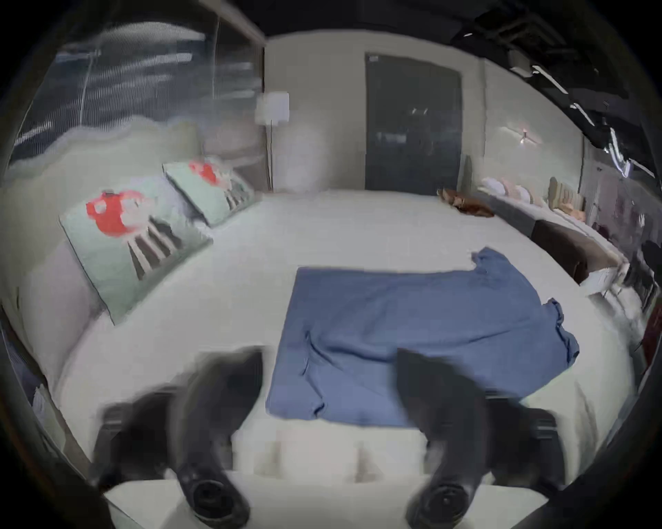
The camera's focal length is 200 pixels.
the spot at pixel <383, 354> camera range:
25 centimetres
depth reading for the spot at pixel <240, 150>:
172 centimetres
depth order the spot at pixel <365, 217> vs the spot at pixel <269, 204> - farther:
the spot at pixel <269, 204>
the spot at pixel <368, 124> vs the spot at pixel <393, 422> nearer camera:
the spot at pixel <393, 422>
sensor-to-spot at pixel <460, 311> distance:
31 centimetres
the spot at pixel <460, 311> distance from the spot at pixel <383, 354>:
18 centimetres
Euclidean the spot at pixel <269, 204>–the spot at pixel <393, 422>:
101 centimetres
